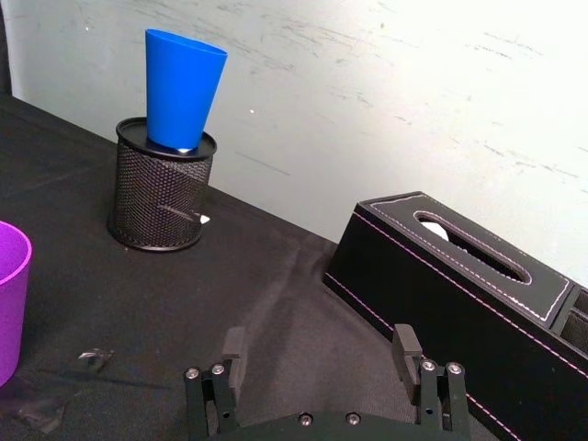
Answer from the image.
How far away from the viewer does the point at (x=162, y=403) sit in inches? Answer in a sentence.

Along the camera's viewing axis, the point at (x=162, y=403) is 8 inches out.

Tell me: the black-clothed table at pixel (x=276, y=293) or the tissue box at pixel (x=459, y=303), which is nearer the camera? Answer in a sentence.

Weighing the black-clothed table at pixel (x=276, y=293) against the tissue box at pixel (x=459, y=303) for camera distance, the nearer is the tissue box.

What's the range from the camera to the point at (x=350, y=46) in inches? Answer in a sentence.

From where the picture was taken, the point at (x=350, y=46) is about 23 inches away.

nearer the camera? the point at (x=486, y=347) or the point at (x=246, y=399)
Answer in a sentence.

Looking at the point at (x=486, y=347) and the point at (x=246, y=399), the camera sits closer to the point at (x=246, y=399).

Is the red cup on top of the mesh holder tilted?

The cup on the mesh holder is blue, not red, and it does lean to one side.

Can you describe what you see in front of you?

A blue cup sits on a black mesh holder on a dark cloth surface, with part of a purple cup to the left, a black stitched tissue box to the right, a whitish wall behind, and my gripper's fingers at the bottom.

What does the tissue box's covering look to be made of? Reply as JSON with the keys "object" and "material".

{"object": "tissue box", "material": "leather or faux leather"}

